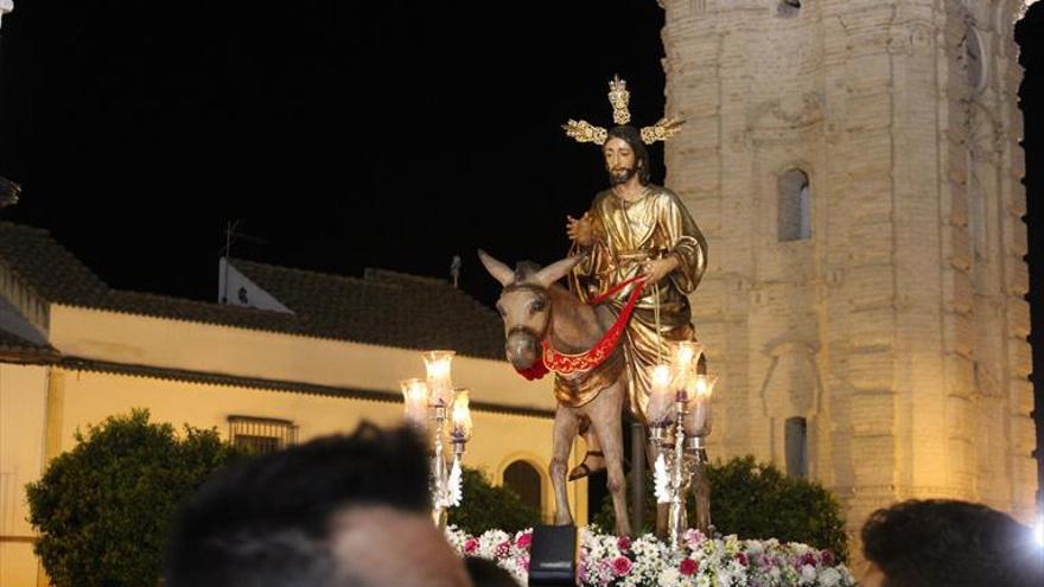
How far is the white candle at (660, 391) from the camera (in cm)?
1287.5
